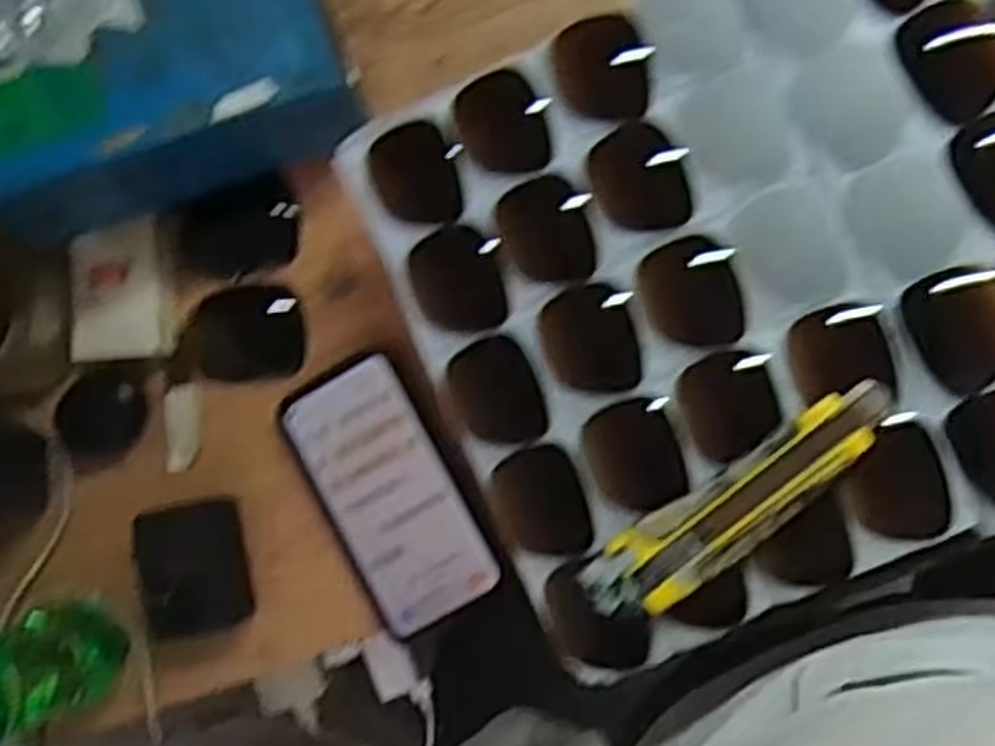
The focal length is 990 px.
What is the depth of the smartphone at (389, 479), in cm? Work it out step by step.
Edges: (326, 373), (455, 613)
True size across the line of sight: about 15.8 cm
Size in the image = sqrt((455 - 326)^2 + (613 - 373)^2) = 272 px
Depth = focal length * true size / size in the image = 990 * 15.8 / 272 = 57.5 cm
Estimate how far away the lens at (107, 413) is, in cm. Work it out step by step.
Edges: (54, 413), (148, 413)
True size across the line of sight: about 5.8 cm
Size in the image = 148 - 54 = 94 px
Depth = focal length * true size / size in the image = 990 * 5.8 / 94 = 61.1 cm
